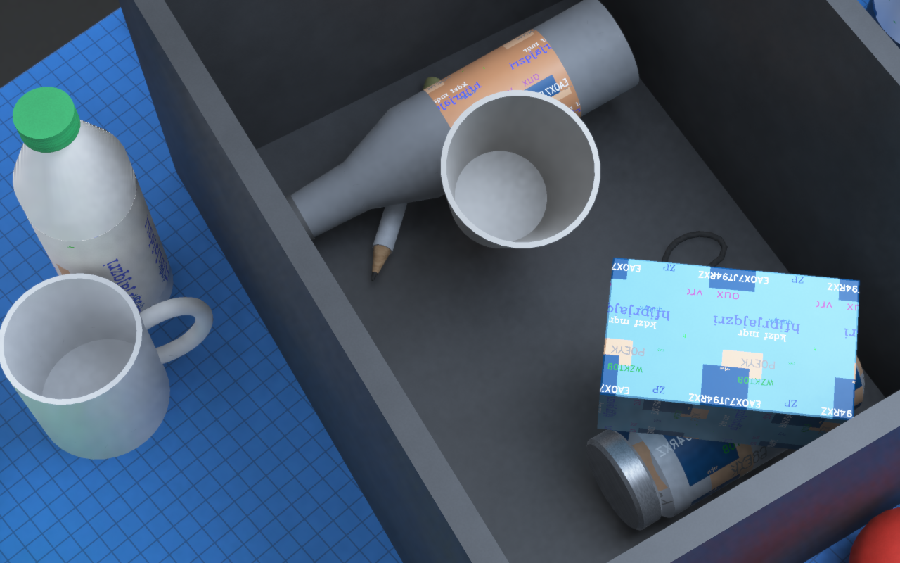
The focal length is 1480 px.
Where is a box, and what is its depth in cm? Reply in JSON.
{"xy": [728, 353], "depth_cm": 71.7}
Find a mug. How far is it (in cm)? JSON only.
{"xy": [87, 352], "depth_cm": 86.7}
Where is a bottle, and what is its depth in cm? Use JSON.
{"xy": [419, 126], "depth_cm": 85.4}
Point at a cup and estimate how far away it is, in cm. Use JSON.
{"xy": [519, 170], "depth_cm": 85.8}
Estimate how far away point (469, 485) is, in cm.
83.1
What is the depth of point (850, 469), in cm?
63.7
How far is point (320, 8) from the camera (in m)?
0.845
